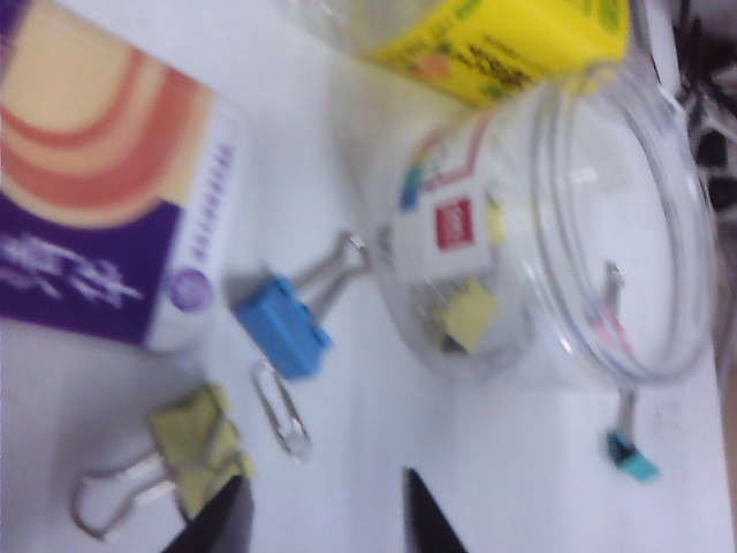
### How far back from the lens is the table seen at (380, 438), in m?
0.162

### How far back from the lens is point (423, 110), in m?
0.199

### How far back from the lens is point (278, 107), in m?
0.155

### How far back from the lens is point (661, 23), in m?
0.391

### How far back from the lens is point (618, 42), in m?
0.184

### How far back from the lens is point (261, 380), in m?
0.139

